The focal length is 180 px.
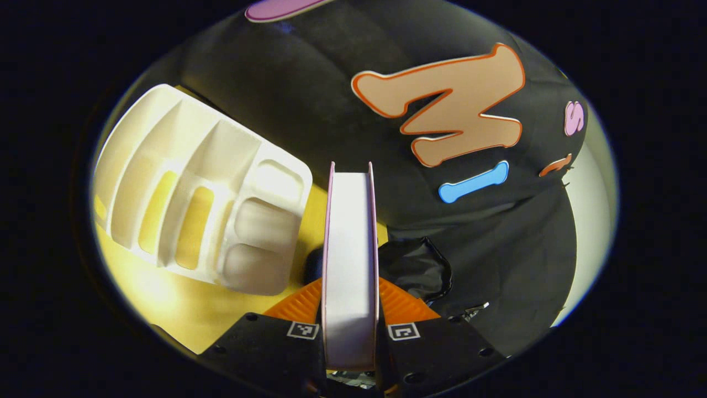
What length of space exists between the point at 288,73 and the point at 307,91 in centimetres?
5.1

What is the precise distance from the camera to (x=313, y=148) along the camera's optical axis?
1.186 feet

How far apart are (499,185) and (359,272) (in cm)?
70.5

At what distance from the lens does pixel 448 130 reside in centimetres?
28.0

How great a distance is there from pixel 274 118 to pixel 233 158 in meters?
0.121

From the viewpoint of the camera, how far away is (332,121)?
0.288 meters

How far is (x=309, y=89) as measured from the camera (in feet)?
0.727

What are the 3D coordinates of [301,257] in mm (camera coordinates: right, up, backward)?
(-149, -186, -480)

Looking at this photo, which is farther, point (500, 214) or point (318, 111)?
point (500, 214)

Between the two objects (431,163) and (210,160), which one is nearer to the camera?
(210,160)

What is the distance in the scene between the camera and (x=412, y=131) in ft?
0.975

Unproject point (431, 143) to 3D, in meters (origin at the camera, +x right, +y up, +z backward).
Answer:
(0.164, 0.138, -0.324)

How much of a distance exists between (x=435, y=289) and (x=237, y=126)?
53.5 centimetres

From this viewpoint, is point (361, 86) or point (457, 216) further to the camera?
point (457, 216)

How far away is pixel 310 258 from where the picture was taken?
49.7 cm

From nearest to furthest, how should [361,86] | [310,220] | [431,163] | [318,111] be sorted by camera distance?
1. [361,86]
2. [318,111]
3. [431,163]
4. [310,220]

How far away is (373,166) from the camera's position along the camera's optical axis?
1.358ft

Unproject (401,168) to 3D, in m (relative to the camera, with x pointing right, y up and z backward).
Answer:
(0.124, 0.096, -0.428)

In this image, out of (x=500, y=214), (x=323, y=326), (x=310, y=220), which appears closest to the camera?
(x=323, y=326)

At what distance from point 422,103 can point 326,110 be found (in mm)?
162

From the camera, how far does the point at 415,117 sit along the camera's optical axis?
0.258 m

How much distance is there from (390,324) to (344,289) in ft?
0.117

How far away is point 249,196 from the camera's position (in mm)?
212
